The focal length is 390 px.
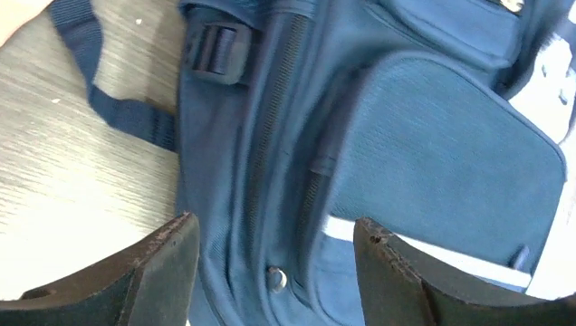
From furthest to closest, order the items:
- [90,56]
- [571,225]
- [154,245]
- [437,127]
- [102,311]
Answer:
[571,225], [90,56], [437,127], [154,245], [102,311]

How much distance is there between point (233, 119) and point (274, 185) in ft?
0.15

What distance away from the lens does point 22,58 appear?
22.5 centimetres

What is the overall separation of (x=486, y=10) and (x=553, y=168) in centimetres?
14.4

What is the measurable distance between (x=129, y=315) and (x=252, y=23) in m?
0.17

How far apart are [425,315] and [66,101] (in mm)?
243

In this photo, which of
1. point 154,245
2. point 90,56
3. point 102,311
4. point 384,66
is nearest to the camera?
point 102,311

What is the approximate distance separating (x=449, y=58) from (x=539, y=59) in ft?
0.26

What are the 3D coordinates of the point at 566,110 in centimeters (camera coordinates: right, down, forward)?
(22.3, -4.2, 31.6)

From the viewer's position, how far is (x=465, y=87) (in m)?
0.22

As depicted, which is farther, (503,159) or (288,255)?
(503,159)

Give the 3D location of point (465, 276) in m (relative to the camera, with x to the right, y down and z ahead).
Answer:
(0.039, 0.025, 0.086)

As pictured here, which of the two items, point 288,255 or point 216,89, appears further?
point 216,89

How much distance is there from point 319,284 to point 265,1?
0.15 m

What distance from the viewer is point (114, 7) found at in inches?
9.77

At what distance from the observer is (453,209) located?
234 mm

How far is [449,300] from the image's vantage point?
0.07 meters

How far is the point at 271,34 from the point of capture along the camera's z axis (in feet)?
0.65

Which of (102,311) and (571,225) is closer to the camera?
(102,311)

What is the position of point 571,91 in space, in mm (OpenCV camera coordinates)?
(225, -56, 314)

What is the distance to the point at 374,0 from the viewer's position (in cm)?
19.9

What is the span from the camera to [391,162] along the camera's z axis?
0.670 feet

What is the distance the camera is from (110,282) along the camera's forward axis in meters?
0.08
